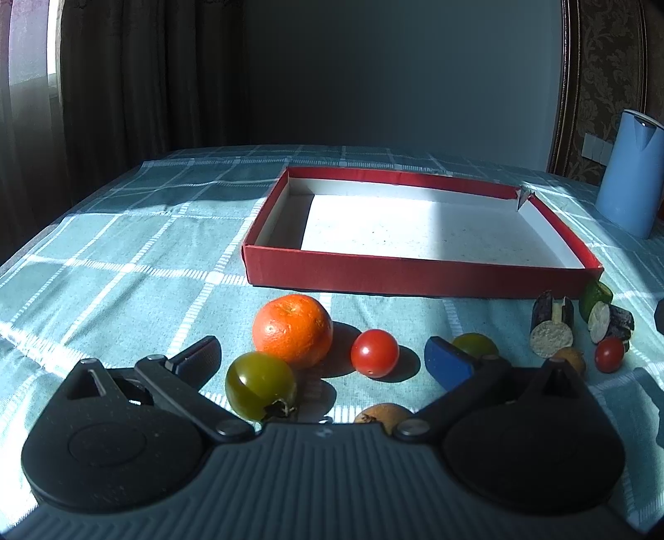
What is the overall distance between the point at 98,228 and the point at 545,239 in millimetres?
532

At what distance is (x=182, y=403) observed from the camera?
68 millimetres

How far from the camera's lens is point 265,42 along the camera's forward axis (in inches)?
40.48

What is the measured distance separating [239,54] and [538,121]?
120.8 centimetres

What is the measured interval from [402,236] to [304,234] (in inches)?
3.69

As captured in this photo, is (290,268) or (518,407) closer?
(518,407)

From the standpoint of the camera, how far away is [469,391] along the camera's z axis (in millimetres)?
73

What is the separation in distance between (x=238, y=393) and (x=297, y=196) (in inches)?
10.73

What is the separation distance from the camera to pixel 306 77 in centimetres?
107.5

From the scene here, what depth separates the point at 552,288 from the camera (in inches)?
8.06

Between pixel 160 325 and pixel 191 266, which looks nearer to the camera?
pixel 160 325

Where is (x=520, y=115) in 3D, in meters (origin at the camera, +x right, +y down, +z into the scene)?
(0.716, -0.542, 0.867)

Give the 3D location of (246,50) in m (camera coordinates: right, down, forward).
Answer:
(-0.330, -0.905, 1.057)

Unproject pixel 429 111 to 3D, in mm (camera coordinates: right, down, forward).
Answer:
(389, -569, 1004)

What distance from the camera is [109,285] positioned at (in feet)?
0.705

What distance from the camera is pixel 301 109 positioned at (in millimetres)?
1154

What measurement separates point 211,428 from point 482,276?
201 mm

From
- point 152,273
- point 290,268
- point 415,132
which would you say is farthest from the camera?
point 415,132

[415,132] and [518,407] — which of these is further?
[415,132]

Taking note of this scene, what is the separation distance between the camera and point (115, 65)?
563mm

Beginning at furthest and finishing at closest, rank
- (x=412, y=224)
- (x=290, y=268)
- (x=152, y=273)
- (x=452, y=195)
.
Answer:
(x=452, y=195) > (x=412, y=224) > (x=152, y=273) > (x=290, y=268)

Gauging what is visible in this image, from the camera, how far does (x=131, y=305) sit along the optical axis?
7.82 inches

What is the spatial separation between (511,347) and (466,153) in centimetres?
106.7
